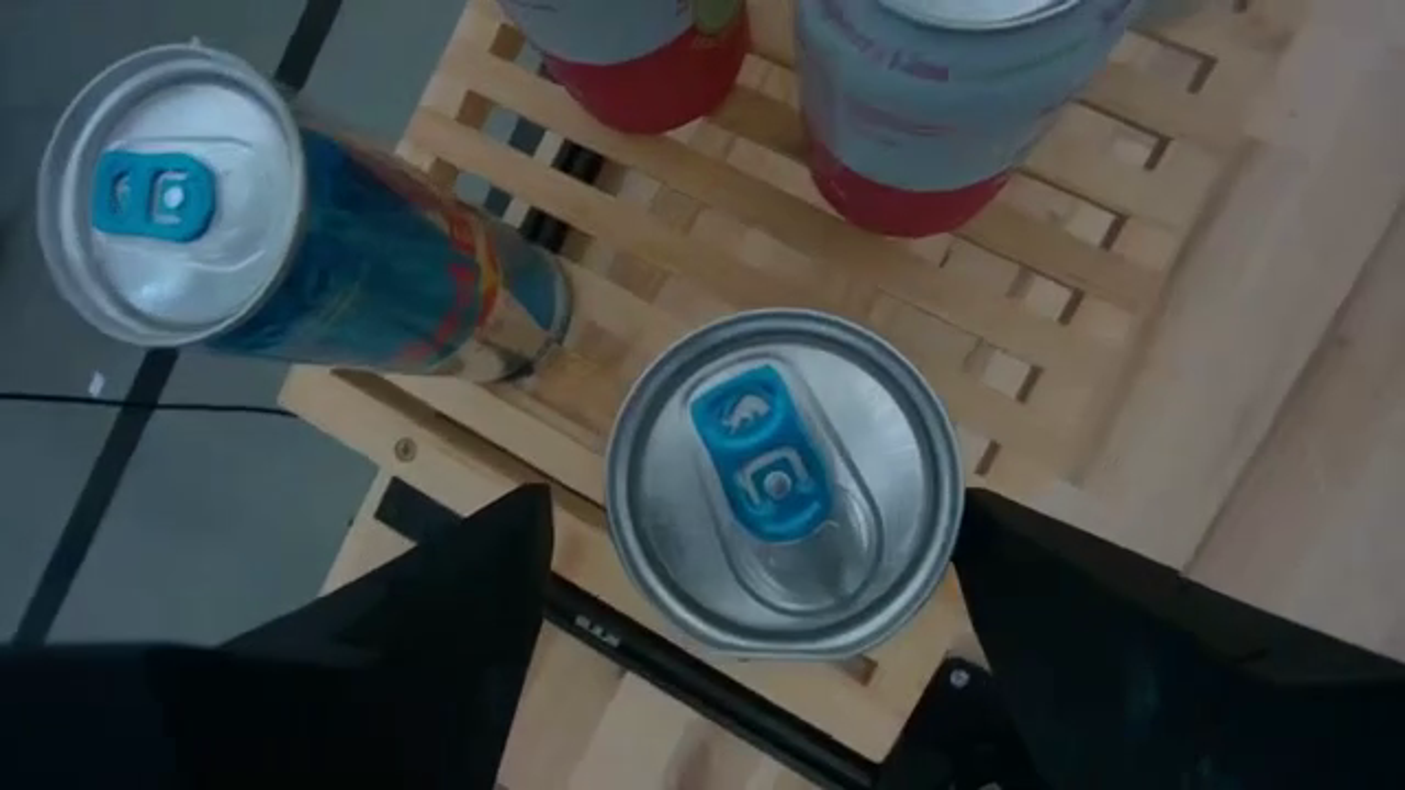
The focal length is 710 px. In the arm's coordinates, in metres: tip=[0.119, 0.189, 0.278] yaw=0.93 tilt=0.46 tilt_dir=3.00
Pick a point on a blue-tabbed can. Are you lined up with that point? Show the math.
Blue-tabbed can: at (784, 483)
Where the gripper would land: (772, 525)
Error right in the picture: about 0.003 m
Error up in the picture: about 0.007 m
Picture right, in the arm's axes = (cos(yaw), sin(yaw)) = (cos(0.93), sin(0.93)) = (0.598, 0.802)
Picture up, in the arm's axes = (-sin(yaw), cos(yaw)) = (-0.802, 0.598)
Move = error right * picture right + error up * picture up = 0.003 * (0.598, 0.802) + 0.007 * (-0.802, 0.598) = (-0.004, 0.007) m
Goal = tip + move = (0.119, 0.189) + (-0.004, 0.007) = (0.115, 0.196) m
Distance to move = sqrt((-0.004)^2 + 0.007^2) = 0.008 m
Lined up (within 0.02 m)? 0.008 < 0.02, so yes
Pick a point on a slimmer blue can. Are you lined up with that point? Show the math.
Slimmer blue can: at (288, 220)
Where the gripper would land: (772, 525)
Error right in the picture: about -0.080 m
Error up in the picture: about 0.050 m
Picture right, in the arm's axes = (cos(yaw), sin(yaw)) = (cos(0.93), sin(0.93)) = (0.598, 0.802)
Picture up, in the arm's axes = (-sin(yaw), cos(yaw)) = (-0.802, 0.598)
Move = error right * picture right + error up * picture up = -0.080 * (0.598, 0.802) + 0.050 * (-0.802, 0.598) = (-0.088, -0.034) m
Goal = tip + move = (0.119, 0.189) + (-0.088, -0.034) = (0.031, 0.155) m
Distance to move = sqrt((-0.088)^2 + (-0.034)^2) = 0.094 m
Lined up (within 0.02 m)? 0.094 >= 0.02, so no
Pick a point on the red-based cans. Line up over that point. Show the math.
Red-based cans: at (923, 110)
Where the gripper would land: (772, 525)
Error right in the picture: about 0.025 m
Error up in the picture: about 0.075 m
Picture right, in the arm's axes = (cos(yaw), sin(yaw)) = (cos(0.93), sin(0.93)) = (0.598, 0.802)
Picture up, in the arm's axes = (-sin(yaw), cos(yaw)) = (-0.802, 0.598)
Move = error right * picture right + error up * picture up = 0.025 * (0.598, 0.802) + 0.075 * (-0.802, 0.598) = (-0.045, 0.065) m
Goal = tip + move = (0.119, 0.189) + (-0.045, 0.065) = (0.074, 0.254) m
Distance to move = sqrt((-0.045)^2 + 0.065^2) = 0.079 m
Lined up to begin with (within 0.02 m)? 0.079 >= 0.02, so no
